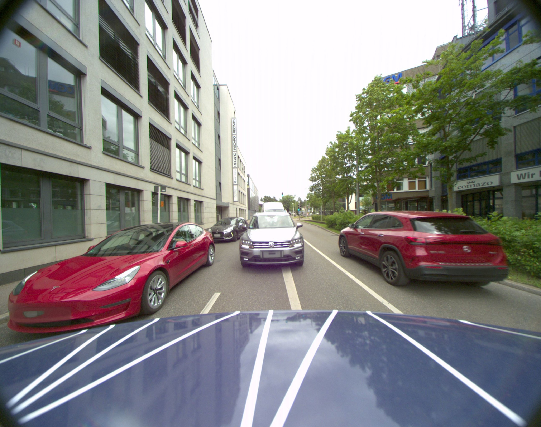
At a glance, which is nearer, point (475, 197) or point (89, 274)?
point (89, 274)

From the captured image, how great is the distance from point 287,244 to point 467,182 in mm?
17925

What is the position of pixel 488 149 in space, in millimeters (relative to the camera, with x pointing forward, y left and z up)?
(13450, -15343, 4705)

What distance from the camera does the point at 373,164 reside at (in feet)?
71.0

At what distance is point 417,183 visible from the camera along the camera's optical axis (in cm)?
2639

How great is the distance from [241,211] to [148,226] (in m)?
29.2

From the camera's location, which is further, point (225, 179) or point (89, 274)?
point (225, 179)

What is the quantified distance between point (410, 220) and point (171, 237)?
4.98m

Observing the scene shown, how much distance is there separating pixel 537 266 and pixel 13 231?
32.2 feet

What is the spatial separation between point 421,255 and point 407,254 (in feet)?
0.97

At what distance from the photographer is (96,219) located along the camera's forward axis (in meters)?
6.65

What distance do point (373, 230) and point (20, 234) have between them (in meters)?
8.94

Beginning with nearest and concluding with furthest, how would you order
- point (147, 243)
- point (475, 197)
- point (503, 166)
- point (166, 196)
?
point (147, 243)
point (166, 196)
point (503, 166)
point (475, 197)

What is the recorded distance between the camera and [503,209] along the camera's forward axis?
1259 cm

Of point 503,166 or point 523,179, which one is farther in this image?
point 503,166

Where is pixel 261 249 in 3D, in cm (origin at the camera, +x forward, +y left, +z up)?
(483, 26, -85)

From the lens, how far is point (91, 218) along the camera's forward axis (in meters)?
6.46

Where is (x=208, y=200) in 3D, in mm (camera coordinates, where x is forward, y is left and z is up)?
(18413, 6102, 1506)

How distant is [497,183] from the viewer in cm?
1274

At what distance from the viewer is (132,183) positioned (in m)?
8.40

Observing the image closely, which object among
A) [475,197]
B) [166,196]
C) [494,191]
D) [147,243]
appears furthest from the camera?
[475,197]

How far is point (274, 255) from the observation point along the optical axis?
4849mm

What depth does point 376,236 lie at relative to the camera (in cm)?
492
